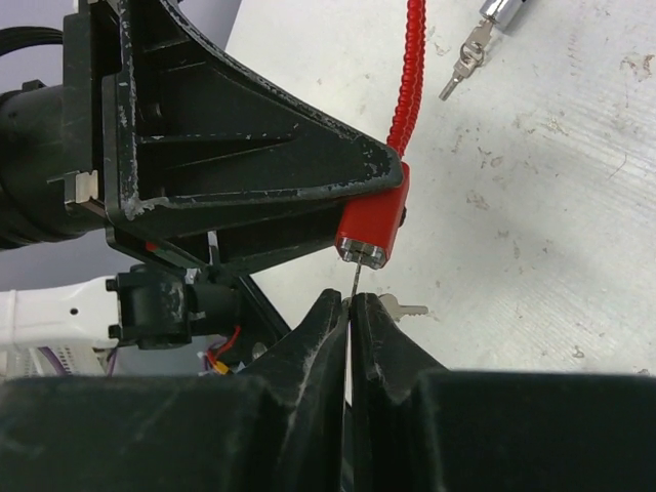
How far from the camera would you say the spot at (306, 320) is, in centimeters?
Looks like 11.3 cm.

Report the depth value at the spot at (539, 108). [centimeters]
Roughly 30.5 cm from the viewpoint.

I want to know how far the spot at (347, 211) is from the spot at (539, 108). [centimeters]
I get 23.3 cm.

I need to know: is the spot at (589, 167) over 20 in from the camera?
No.

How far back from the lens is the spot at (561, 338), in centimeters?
The camera is 28.6 cm from the spot at (561, 338).

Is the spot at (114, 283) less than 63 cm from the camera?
Yes.

